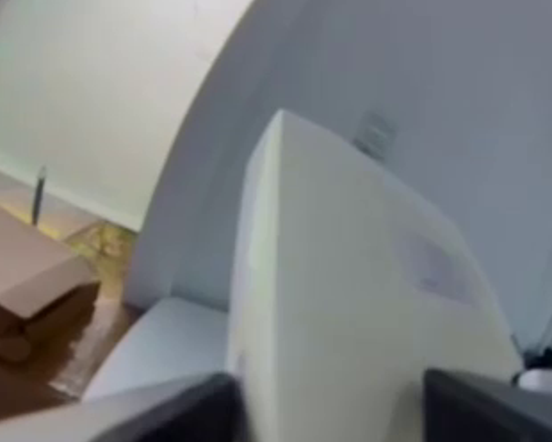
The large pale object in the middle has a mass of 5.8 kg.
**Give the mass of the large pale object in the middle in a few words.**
5.8 kg

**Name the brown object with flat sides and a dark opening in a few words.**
A cardboard box

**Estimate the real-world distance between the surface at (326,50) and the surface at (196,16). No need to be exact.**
473 millimetres

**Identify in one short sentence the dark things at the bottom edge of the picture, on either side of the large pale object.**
They are the fingers of the gripper.

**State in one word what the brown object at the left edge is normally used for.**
Storage

